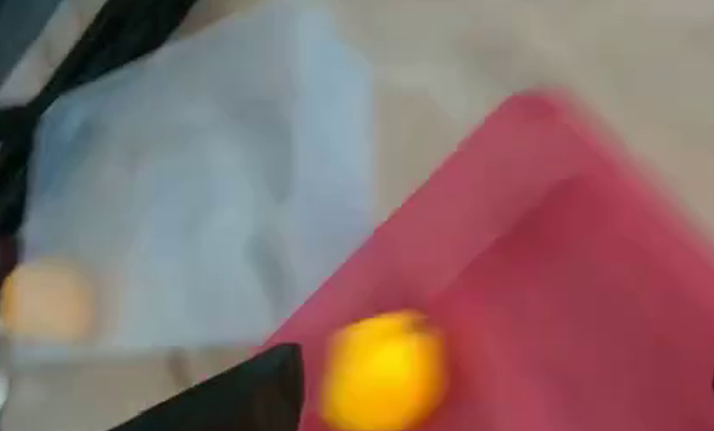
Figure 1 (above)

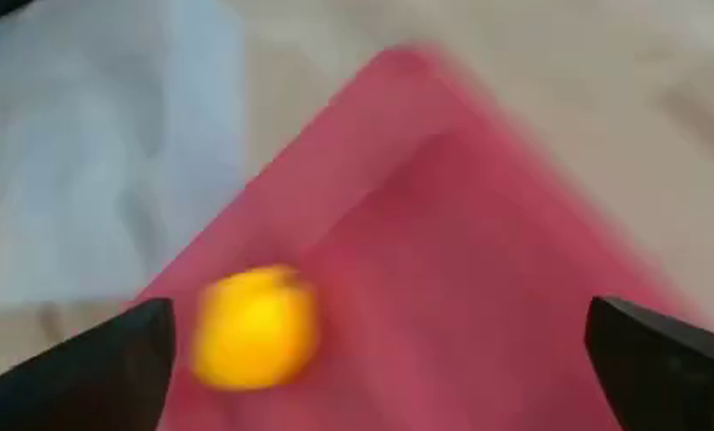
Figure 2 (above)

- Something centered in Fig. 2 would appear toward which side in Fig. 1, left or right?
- right
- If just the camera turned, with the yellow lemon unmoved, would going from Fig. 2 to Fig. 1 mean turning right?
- no
